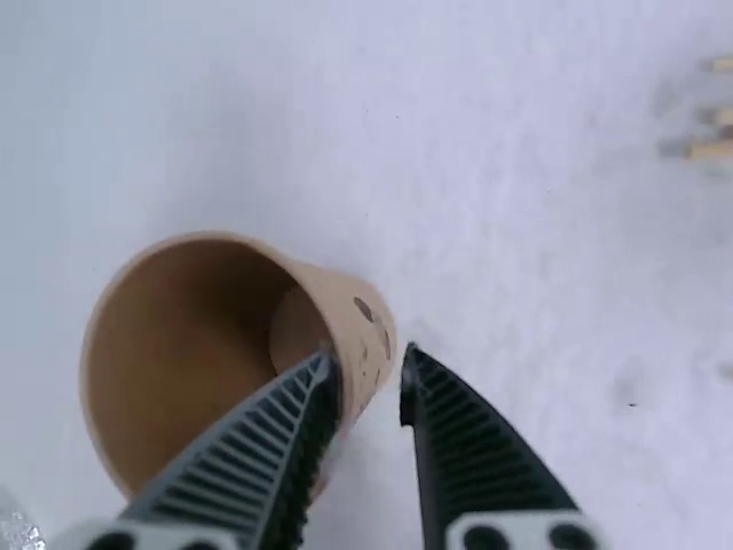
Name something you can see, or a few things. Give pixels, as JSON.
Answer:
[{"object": "brown paper cup", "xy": [194, 344]}]

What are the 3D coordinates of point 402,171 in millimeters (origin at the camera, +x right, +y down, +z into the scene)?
(13, -40, 196)

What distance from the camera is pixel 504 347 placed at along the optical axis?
0.602ft

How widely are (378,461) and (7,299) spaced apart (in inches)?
8.90

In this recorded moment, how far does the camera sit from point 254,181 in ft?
0.728

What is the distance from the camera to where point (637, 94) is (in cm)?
16.6

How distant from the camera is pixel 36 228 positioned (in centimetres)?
27.8

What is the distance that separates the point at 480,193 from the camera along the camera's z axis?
0.186 m

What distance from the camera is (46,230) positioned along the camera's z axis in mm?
275

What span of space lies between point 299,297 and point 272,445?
0.348 feet

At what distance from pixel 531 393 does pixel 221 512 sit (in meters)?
0.126

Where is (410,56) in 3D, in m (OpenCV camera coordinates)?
(0.016, -0.083, 0.195)

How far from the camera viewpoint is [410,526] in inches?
7.67

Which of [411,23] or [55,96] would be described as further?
[55,96]

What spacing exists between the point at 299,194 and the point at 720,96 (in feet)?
0.486

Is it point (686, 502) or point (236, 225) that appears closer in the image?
point (686, 502)

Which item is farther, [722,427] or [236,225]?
[236,225]

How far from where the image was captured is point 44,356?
0.269 metres
